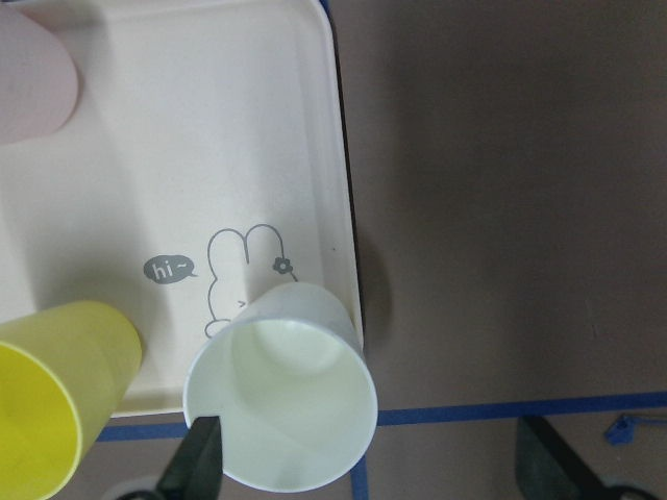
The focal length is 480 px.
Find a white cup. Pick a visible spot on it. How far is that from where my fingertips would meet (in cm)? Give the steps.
Where the fingertips would meet: pixel (373, 425), depth ≈ 16.0 cm
White cup: pixel (283, 375), depth ≈ 27.7 cm
Ahead = object depth - fingertip depth = 27.7 - 16.0 = 11.7 cm
Right of the fingertips ≈ -4.2 cm
Down from the fingertips ≈ 1.3 cm
Distance = sqrt(ahead^2 + right^2 + down^2) = sqrt(11.7^2 + (-4.2)^2 + 1.3^2) = 12.5 cm
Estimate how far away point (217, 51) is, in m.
0.242
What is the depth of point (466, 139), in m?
0.250
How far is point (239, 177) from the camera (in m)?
0.256
